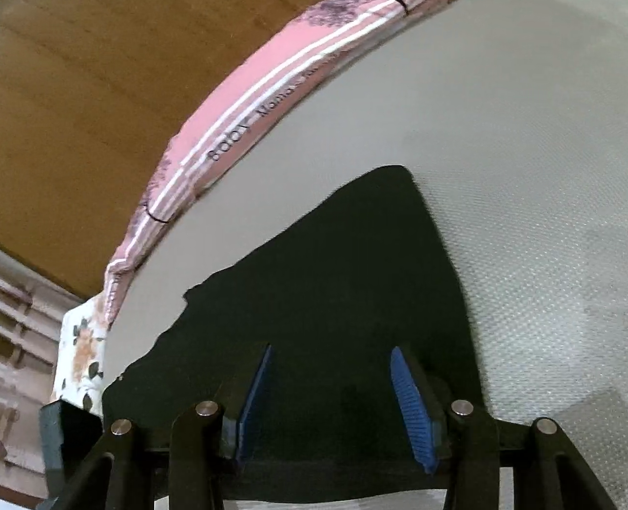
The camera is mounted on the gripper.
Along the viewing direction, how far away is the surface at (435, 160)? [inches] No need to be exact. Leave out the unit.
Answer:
8
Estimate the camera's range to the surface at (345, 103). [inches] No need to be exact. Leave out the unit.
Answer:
13
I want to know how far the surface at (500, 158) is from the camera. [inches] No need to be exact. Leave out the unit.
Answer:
7
